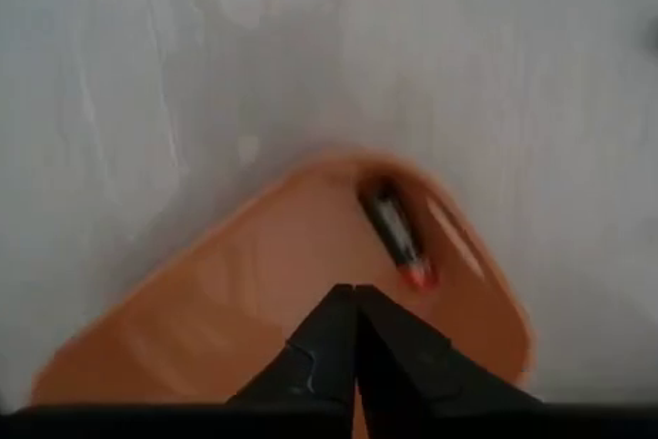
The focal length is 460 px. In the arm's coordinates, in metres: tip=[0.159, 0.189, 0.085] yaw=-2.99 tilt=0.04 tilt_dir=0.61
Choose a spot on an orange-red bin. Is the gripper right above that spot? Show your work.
Orange-red bin: pixel (205, 304)
Going straight down, the gripper lands at: (343, 188)
Gap right in the picture: about -0.060 m
Gap up in the picture: about -0.053 m
Picture right, in the arm's axes = (cos(yaw), sin(yaw)) = (cos(-2.99), sin(-2.99)) = (-0.989, -0.151)
Picture up, in the arm's axes = (-sin(yaw), cos(yaw)) = (0.151, -0.989)
Move = gap right * picture right + gap up * picture up = -0.060 * (-0.989, -0.151) + (-0.053) * (0.151, -0.989) = (0.051, 0.061) m
Target = tip + move = (0.159, 0.189) + (0.051, 0.061) = (0.210, 0.250) m
Distance to move = sqrt(0.051^2 + 0.061^2) = 0.080 m
Lined up (within 0.02 m)? 0.080 >= 0.02, so no
